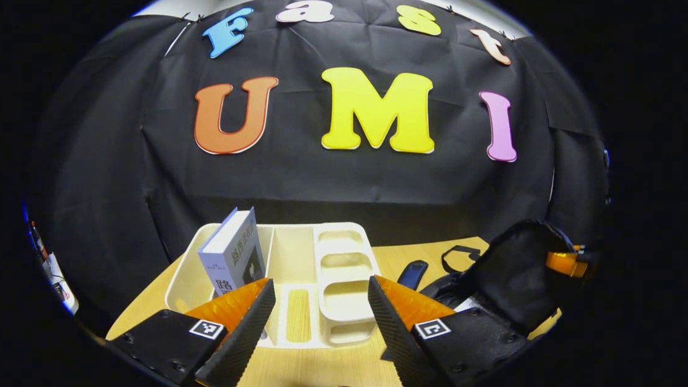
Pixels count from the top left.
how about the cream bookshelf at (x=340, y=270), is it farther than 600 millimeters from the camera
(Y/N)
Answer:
N.
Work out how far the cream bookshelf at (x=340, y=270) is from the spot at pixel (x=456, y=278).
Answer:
About 290 millimeters.
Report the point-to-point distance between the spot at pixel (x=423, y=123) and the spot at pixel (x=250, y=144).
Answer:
About 530 millimeters.
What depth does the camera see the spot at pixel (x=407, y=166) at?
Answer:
About 560 millimeters.
